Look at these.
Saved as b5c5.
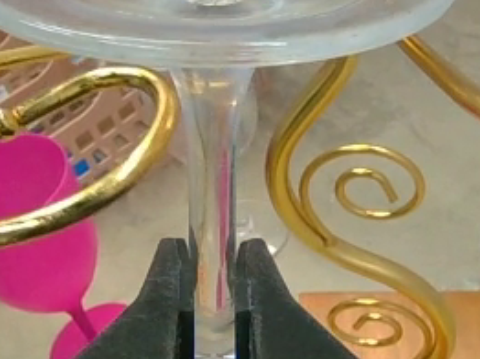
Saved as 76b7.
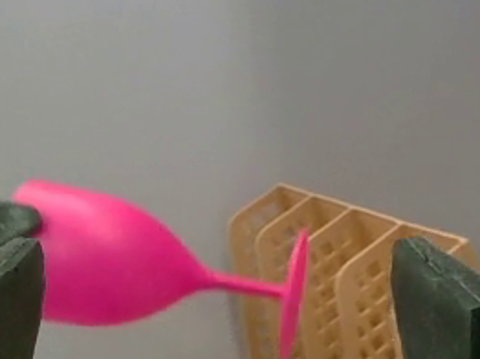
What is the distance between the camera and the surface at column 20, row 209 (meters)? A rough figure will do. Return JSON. {"value_m": 0.39}
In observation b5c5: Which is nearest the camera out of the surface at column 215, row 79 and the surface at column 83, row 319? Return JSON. {"value": "surface at column 215, row 79"}
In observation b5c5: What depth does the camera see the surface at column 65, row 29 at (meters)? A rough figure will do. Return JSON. {"value_m": 0.09}
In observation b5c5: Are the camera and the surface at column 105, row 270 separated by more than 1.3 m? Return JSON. {"value": false}
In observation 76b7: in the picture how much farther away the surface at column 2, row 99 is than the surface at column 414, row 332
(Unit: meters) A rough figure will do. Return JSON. {"value_m": 0.62}
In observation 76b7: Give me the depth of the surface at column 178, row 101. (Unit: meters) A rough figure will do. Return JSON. {"value_m": 0.81}
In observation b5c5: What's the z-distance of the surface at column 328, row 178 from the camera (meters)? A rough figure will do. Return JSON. {"value_m": 0.57}
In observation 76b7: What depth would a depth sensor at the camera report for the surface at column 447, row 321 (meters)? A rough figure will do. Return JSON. {"value_m": 0.11}
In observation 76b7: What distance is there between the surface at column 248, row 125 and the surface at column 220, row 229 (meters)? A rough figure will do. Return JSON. {"value_m": 0.13}
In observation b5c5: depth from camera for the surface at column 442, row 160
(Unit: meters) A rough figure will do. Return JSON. {"value_m": 0.55}
